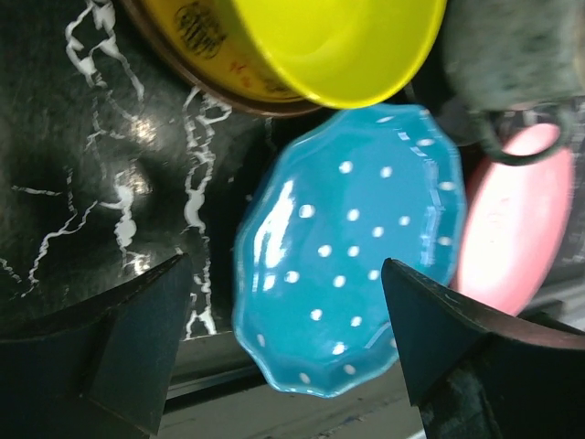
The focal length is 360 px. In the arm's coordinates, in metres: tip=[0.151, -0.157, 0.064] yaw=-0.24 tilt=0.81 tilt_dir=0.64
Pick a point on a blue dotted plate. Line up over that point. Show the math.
Blue dotted plate: at (364, 191)
Spot straight below the gripper: (248, 244)
Gap right in the picture ≈ 0.090 m
Gap up in the picture ≈ 0.017 m
Picture right, in the arm's axes = (cos(yaw), sin(yaw)) = (cos(-0.24), sin(-0.24)) = (0.971, -0.238)
Picture up, in the arm's axes = (-sin(yaw), cos(yaw)) = (0.238, 0.971)
Move = gap right × picture right + gap up × picture up = 0.090 × (0.971, -0.238) + 0.017 × (0.238, 0.971) = (0.091, -0.005) m
New position = tip + move = (0.151, -0.157) + (0.091, -0.005) = (0.242, -0.162) m
Distance to move = √(0.091² + (-0.005)²) = 0.091 m
Already lined up (within 0.02 m)? 0.091 ≥ 0.02, so no
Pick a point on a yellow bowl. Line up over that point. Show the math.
Yellow bowl: at (345, 54)
Spot straight below the gripper: (248, 244)
Gap right in the picture ≈ 0.055 m
Gap up in the picture ≈ 0.094 m
Picture right, in the arm's axes = (cos(yaw), sin(yaw)) = (cos(-0.24), sin(-0.24)) = (0.971, -0.238)
Picture up, in the arm's axes = (-sin(yaw), cos(yaw)) = (0.238, 0.971)
Move = gap right × picture right + gap up × picture up = 0.055 × (0.971, -0.238) + 0.094 × (0.238, 0.971) = (0.076, 0.078) m
New position = tip + move = (0.151, -0.157) + (0.076, 0.078) = (0.227, -0.079) m
Distance to move = √(0.076² + 0.078²) = 0.109 m
Already lined up (within 0.02 m)? 0.109 ≥ 0.02, so no
